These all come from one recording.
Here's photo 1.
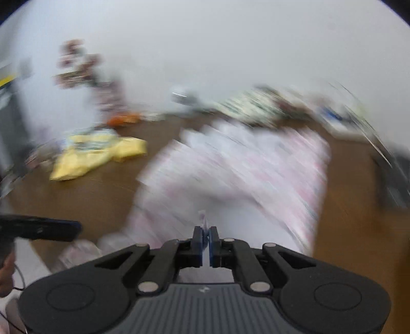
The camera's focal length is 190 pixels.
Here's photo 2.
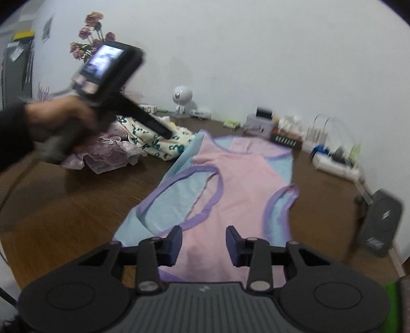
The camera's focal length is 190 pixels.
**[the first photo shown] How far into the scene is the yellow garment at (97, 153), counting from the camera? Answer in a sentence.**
It's roughly 21.0 inches from the lens.

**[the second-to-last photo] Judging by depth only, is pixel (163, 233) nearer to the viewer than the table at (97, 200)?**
Yes

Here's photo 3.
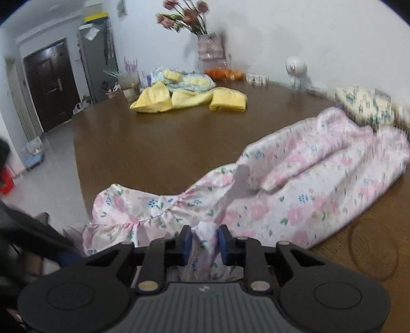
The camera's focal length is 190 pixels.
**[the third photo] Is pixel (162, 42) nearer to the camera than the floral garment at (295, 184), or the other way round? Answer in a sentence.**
That would be the floral garment at (295, 184).

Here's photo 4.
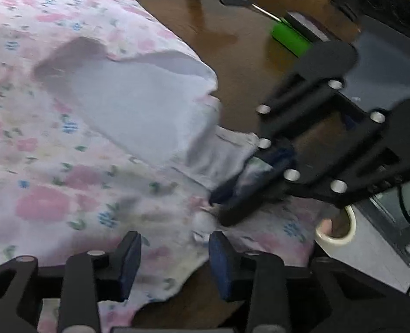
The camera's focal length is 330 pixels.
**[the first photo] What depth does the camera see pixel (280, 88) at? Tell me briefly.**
Maybe 24.4 inches.

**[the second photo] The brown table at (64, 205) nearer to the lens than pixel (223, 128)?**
Yes

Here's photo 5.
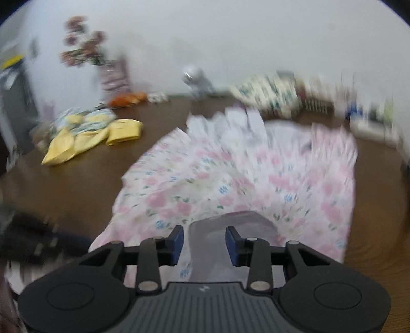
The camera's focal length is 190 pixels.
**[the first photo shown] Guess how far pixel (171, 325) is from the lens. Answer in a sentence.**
I'd estimate 1.5 inches.

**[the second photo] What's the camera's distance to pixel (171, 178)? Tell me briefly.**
13.9 inches or so.

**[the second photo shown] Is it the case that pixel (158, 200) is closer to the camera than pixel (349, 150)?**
Yes

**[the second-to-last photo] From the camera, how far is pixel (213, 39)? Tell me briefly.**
14.5 inches or so.

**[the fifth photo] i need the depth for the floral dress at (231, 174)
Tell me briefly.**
Looks like 9.4 inches.

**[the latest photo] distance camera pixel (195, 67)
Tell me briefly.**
23.3 inches from the camera.

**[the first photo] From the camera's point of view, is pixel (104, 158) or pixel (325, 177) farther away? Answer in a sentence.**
I think pixel (104, 158).

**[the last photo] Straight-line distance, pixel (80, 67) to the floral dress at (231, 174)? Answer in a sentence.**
It comes to 57.4 inches.

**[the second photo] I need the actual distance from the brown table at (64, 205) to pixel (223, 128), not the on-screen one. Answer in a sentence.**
The distance is about 22.5 inches.

